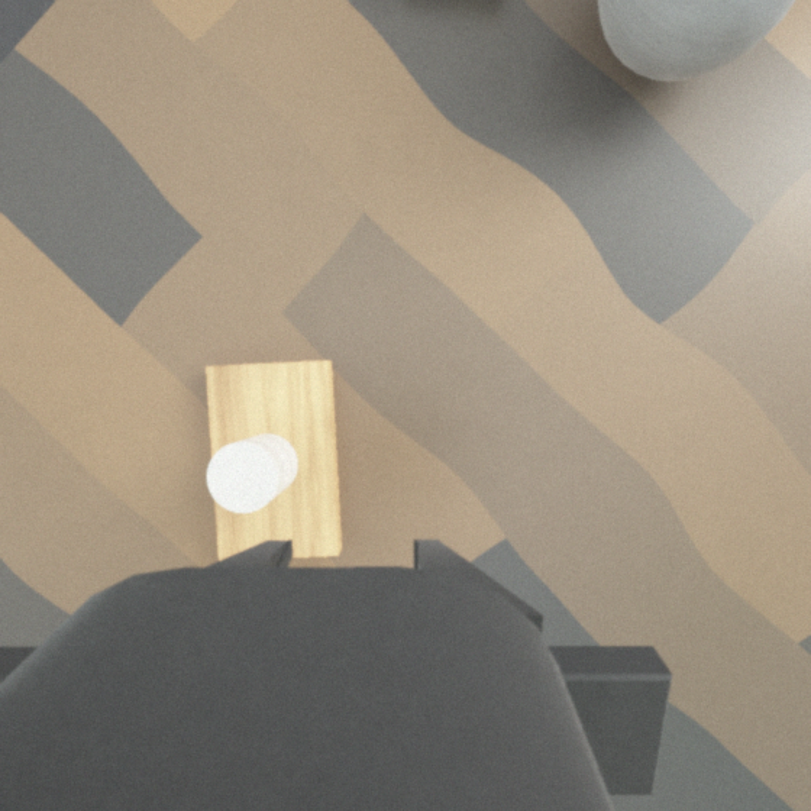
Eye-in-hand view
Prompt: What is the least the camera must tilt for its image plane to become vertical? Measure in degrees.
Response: About 87°.

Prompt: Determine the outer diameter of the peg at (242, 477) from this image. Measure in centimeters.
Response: About 2.6 centimeters.

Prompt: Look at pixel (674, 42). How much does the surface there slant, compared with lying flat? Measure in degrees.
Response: About 78°.

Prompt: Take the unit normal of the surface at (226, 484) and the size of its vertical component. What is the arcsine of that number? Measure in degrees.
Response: About 90°.

